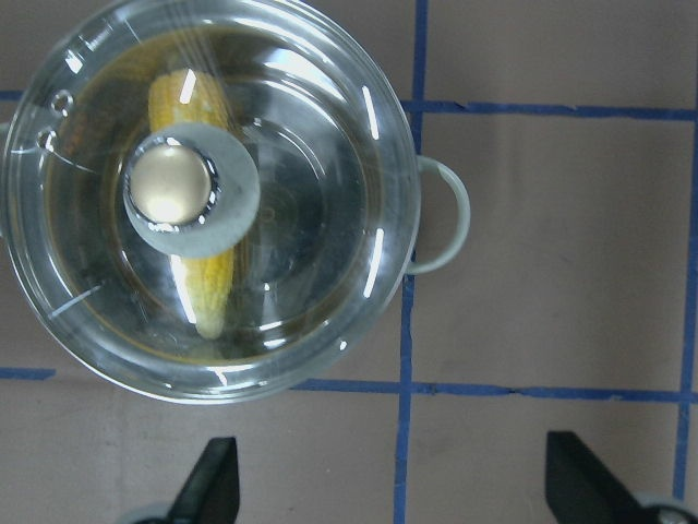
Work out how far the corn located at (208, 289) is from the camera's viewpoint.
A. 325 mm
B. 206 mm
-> A. 325 mm
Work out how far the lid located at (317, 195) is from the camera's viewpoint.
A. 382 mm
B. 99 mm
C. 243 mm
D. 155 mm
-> A. 382 mm
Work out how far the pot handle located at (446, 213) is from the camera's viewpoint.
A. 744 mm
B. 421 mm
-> B. 421 mm
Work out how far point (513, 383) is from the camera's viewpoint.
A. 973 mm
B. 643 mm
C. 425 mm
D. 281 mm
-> C. 425 mm
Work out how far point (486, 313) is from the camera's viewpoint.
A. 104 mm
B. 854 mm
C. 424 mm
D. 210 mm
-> C. 424 mm
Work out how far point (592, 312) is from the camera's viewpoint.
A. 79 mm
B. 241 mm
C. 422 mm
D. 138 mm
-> C. 422 mm
